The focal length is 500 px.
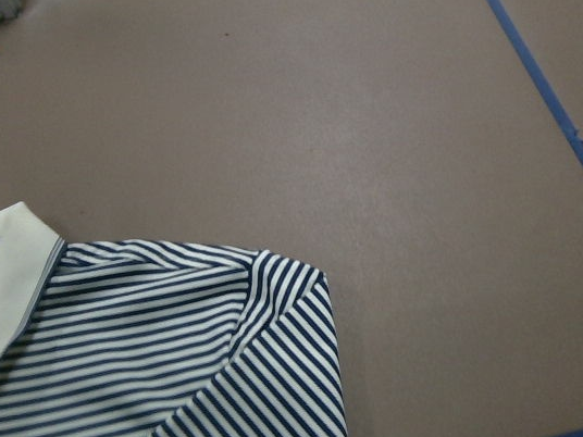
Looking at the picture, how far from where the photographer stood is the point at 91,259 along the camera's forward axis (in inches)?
11.71

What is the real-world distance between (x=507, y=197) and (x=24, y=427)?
0.30 metres

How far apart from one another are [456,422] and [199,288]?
153 mm

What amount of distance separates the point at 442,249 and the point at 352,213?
57mm

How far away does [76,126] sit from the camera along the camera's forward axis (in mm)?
348

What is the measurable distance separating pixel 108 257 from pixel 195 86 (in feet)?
0.47

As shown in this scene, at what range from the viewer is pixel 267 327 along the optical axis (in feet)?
0.89

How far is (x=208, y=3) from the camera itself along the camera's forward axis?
1.348 feet

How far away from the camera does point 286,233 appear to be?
0.31 metres

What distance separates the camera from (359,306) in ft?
0.93

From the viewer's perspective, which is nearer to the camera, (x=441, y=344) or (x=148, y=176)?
(x=441, y=344)

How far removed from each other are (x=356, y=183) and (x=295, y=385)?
13.5 centimetres

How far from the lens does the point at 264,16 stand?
40.3cm

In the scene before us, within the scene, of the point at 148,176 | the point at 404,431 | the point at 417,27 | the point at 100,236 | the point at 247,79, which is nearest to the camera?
the point at 404,431

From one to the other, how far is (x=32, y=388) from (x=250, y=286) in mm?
126

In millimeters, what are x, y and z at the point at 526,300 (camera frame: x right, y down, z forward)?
(133, 47, 284)

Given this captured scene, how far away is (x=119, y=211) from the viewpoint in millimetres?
315

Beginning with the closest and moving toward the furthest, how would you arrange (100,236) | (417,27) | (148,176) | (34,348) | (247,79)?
1. (34,348)
2. (100,236)
3. (148,176)
4. (247,79)
5. (417,27)

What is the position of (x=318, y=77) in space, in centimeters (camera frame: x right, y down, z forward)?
(1.9, -10.3, 37.0)

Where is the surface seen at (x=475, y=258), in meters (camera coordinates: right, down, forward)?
(0.109, 0.024, 0.298)

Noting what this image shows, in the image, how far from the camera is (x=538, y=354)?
0.881ft

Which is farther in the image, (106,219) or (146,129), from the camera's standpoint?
(146,129)

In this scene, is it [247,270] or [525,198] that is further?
[525,198]
